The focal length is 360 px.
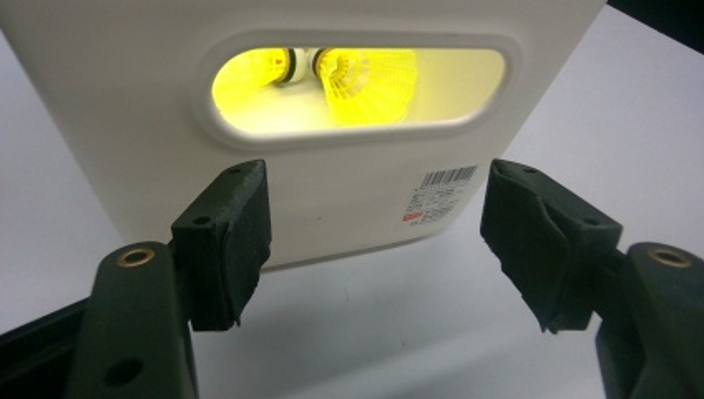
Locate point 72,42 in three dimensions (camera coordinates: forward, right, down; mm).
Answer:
(69, -54, -31)

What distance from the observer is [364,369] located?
0.147m

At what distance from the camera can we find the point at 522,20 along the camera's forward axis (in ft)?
0.314

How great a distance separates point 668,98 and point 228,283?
504mm

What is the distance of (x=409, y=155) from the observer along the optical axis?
4.93 inches

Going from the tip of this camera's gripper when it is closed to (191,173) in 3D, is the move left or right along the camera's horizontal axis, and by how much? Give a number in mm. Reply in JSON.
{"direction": "left", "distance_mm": 47}

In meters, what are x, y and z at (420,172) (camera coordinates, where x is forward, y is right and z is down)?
(0.135, 0.026, -0.010)

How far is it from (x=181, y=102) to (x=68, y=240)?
0.407ft

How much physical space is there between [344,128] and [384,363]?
0.330 ft

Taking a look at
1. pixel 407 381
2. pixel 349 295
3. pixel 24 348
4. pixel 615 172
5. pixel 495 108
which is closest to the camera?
pixel 24 348

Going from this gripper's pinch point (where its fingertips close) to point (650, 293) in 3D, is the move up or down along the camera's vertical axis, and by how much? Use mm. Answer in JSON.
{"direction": "down", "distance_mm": 20}

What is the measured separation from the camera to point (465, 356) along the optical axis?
0.159m

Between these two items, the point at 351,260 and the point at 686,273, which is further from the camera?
the point at 351,260

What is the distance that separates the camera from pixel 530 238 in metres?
0.086

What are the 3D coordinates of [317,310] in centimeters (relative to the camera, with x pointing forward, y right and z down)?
(16.1, -1.5, 4.9)

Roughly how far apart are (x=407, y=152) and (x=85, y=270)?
5.69 inches

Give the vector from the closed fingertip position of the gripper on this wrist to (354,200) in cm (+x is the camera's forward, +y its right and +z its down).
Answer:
(2.9, -0.4, 0.5)

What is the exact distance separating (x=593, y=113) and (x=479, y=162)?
26.8 centimetres

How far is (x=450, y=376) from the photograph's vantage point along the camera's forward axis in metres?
0.152

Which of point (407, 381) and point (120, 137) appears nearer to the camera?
point (120, 137)

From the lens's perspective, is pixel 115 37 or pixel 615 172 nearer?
pixel 115 37

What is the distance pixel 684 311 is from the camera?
0.056m

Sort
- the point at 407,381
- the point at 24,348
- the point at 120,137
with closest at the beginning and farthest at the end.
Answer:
the point at 24,348 < the point at 120,137 < the point at 407,381

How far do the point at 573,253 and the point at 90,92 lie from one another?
0.108 metres

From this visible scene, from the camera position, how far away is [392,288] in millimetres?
174

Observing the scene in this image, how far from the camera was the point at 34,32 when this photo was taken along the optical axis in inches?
2.65

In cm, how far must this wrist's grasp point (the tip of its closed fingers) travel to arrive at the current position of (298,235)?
5.1
